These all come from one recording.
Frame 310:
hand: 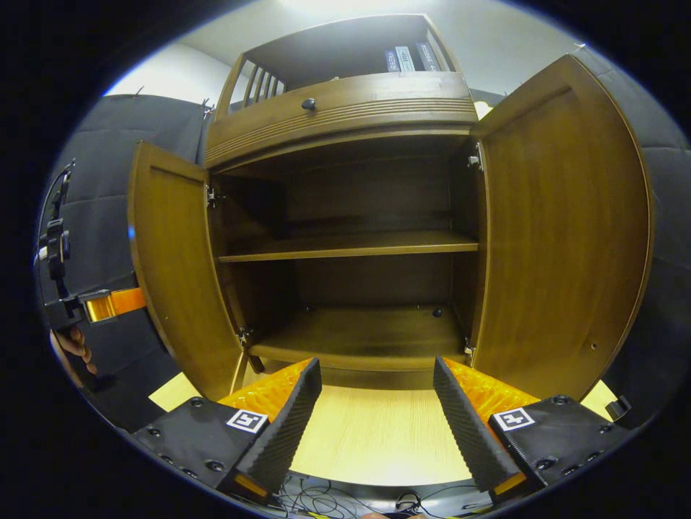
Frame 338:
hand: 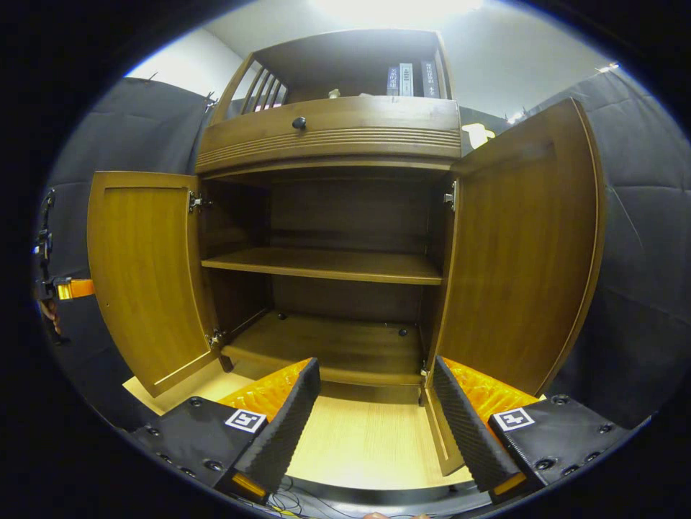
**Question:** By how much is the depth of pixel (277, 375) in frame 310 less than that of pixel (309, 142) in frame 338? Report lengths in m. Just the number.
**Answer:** 0.234

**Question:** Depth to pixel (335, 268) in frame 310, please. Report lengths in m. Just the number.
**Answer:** 0.721

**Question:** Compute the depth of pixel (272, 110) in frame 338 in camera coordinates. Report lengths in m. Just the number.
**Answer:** 0.334

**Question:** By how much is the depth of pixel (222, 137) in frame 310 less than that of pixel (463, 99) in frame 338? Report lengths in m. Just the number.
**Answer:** 0.665

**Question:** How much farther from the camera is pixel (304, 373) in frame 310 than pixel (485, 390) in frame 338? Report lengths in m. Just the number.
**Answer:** 0.037

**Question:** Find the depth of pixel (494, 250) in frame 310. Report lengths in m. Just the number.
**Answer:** 0.296

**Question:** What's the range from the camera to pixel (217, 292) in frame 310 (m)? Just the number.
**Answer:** 0.443

